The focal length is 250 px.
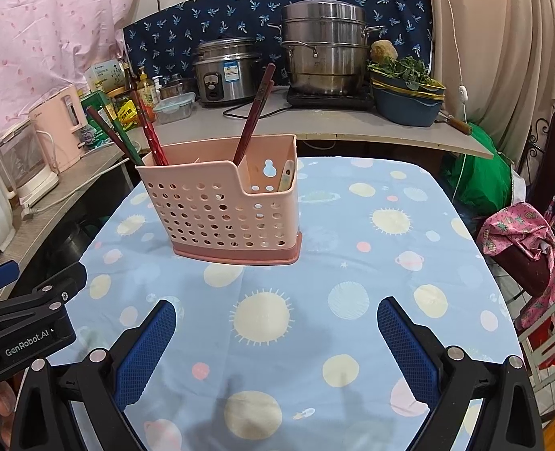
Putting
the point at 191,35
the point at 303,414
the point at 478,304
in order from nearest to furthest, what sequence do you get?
the point at 303,414
the point at 478,304
the point at 191,35

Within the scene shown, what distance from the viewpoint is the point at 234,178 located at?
238mm

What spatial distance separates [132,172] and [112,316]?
0.591 metres

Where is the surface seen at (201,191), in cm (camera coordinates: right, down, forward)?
(-8.0, -3.6, 25.4)

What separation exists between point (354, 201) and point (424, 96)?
1.403 ft

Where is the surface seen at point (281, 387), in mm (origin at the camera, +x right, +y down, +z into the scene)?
(4, 151, 198)

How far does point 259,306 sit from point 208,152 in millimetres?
194

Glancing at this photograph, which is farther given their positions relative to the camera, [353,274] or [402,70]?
[402,70]

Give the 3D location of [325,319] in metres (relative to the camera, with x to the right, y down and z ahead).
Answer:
(0.051, 0.099, 0.248)

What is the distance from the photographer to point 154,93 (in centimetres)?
89.1

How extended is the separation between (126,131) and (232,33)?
0.616 metres

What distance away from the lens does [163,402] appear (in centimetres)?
18.5

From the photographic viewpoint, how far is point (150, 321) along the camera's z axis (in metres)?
0.082

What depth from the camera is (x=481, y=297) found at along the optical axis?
0.761 ft

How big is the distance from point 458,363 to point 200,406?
0.226 metres

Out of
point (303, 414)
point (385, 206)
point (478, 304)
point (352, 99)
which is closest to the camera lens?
point (303, 414)

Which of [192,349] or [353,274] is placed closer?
[192,349]

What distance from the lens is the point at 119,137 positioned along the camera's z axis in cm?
22.6

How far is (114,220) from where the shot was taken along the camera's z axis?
0.435m

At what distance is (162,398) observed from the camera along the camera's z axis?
7.44 inches

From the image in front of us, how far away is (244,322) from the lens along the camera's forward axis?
25.5 cm

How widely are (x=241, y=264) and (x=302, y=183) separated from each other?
20.4cm

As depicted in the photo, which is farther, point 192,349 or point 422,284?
point 422,284
